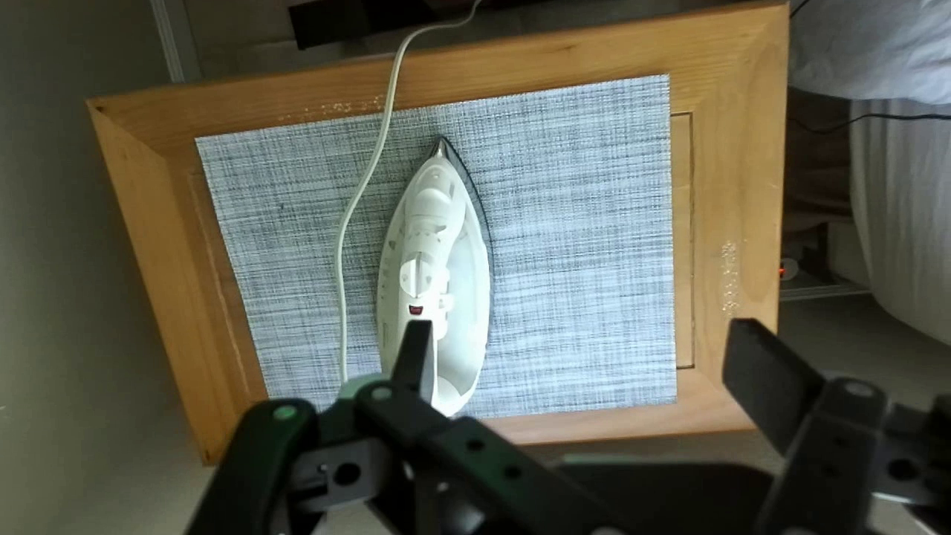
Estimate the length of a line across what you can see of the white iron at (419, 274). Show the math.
Actual size ≈ 10.8 cm
Edge pixels: (378, 272), (490, 280)
Apparent size = √((490 - 378)² + (280 - 272)²) = 112 px
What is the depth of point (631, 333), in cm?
55.9
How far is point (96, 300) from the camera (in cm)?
73.7
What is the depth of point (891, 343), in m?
0.882
